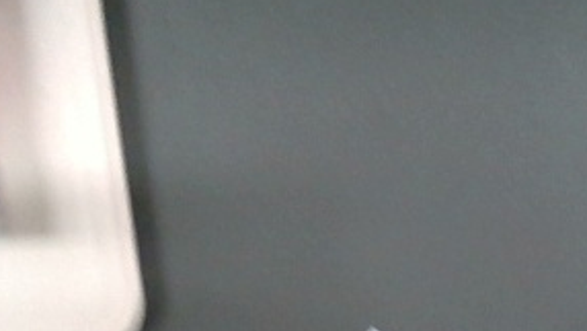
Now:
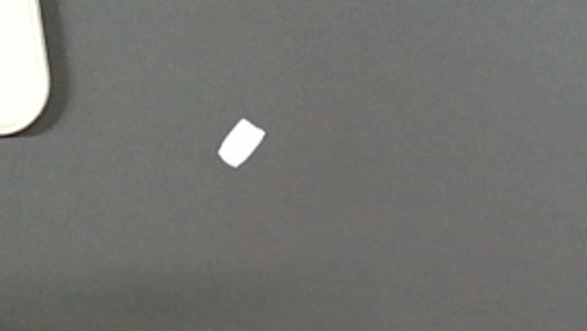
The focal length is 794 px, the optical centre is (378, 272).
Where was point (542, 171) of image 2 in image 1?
out of view
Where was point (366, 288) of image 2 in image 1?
out of view
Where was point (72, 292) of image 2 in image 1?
out of view
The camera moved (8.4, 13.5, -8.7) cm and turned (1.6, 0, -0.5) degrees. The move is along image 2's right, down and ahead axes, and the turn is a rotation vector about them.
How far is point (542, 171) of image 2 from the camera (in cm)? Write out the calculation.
Match in image 1: out of view, so can't triangulate
Depth ≈ 49.8 cm
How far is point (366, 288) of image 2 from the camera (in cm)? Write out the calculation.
Match in image 1: out of view, so can't triangulate
Depth ≈ 51.8 cm
